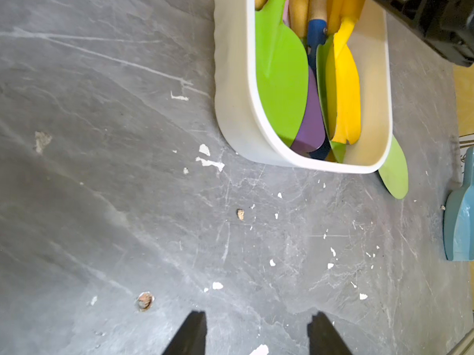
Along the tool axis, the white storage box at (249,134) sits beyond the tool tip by 9.9 cm.
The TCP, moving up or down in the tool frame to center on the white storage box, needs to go 3.6 cm up.
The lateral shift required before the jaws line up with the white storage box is 0.1 cm to the left.
